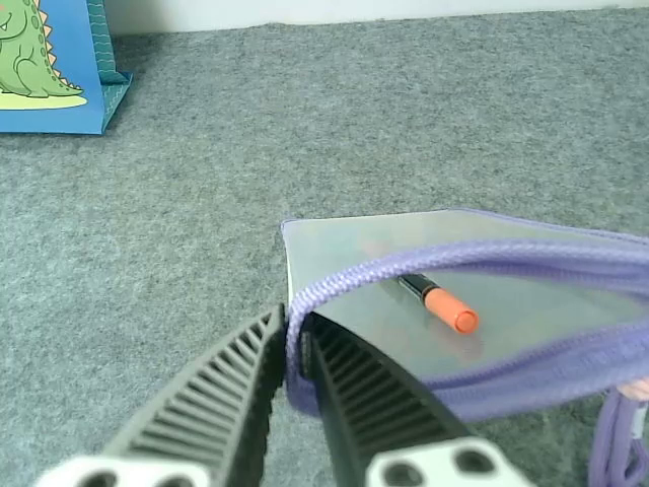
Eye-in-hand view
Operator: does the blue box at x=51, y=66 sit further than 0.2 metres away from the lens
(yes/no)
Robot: yes
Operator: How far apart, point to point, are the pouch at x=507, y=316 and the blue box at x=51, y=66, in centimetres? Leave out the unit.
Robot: 39.8
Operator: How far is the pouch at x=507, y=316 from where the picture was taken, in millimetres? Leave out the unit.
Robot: 282
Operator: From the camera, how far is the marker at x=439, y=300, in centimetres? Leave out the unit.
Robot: 26.3
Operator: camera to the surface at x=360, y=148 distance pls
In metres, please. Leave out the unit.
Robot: 0.367
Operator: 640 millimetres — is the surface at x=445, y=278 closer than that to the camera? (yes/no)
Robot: yes
